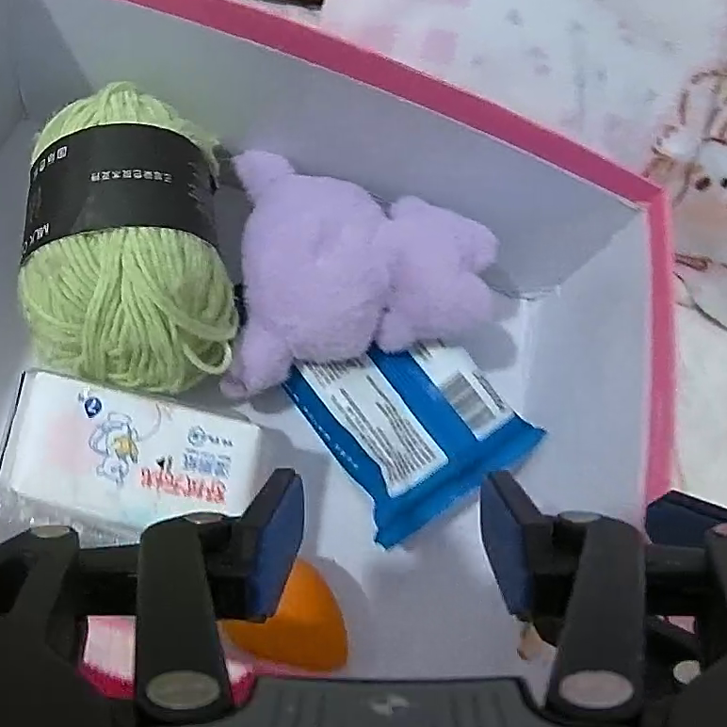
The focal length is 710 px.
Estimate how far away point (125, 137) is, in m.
0.23
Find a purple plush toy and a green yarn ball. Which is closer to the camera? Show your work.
Purple plush toy: at (337, 274), depth ≈ 26.3 cm
Green yarn ball: at (133, 308), depth ≈ 22.2 cm
Comparison: 22.2 < 26.3
Closer to the camera: green yarn ball
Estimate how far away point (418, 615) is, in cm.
27.1
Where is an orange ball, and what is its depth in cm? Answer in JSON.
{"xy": [306, 631], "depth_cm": 23.0}
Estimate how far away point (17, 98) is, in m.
0.29
